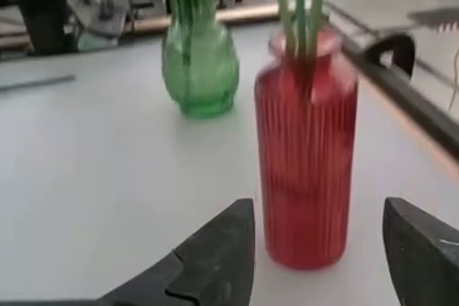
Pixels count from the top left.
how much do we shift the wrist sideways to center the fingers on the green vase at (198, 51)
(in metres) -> Looks like 0.09 metres left.
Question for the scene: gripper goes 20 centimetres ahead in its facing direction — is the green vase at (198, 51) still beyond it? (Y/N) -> Y
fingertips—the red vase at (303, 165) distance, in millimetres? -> Close to 96 millimetres.
